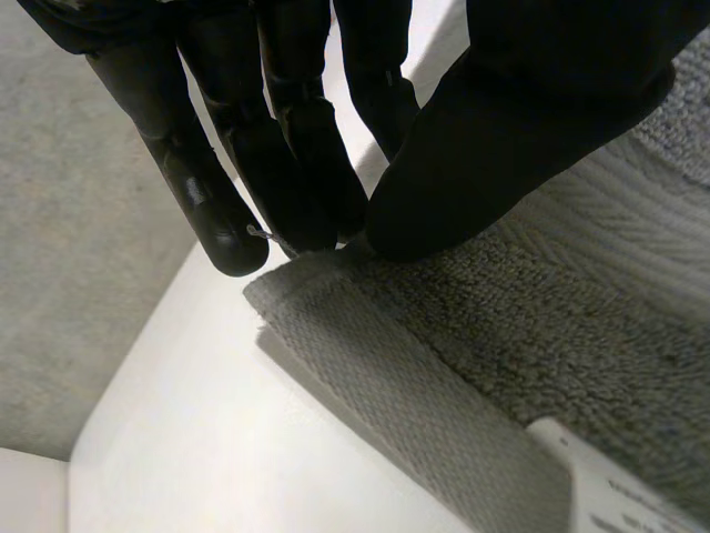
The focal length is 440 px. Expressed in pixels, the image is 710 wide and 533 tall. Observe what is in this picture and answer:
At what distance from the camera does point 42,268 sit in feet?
1.73

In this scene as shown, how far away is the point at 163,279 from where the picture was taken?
0.60 metres

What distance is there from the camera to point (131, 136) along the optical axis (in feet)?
1.83

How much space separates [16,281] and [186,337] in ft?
0.82

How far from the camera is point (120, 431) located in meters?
0.46

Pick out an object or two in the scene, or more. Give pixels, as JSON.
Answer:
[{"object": "white tag", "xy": [621, 488]}]

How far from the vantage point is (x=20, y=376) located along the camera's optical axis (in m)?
0.53

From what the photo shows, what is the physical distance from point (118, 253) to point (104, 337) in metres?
0.11

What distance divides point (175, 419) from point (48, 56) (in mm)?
446

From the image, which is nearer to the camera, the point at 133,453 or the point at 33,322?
the point at 133,453

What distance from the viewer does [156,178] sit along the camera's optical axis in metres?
0.58

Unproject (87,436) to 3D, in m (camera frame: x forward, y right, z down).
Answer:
(0.541, -0.338, 0.209)

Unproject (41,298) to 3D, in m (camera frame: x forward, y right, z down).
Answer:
(0.532, -0.388, 0.034)

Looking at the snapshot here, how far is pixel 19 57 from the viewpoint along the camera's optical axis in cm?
48.6

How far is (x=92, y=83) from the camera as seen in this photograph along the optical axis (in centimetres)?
52.7

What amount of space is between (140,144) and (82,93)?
82 mm

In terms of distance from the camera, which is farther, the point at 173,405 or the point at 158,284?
the point at 158,284
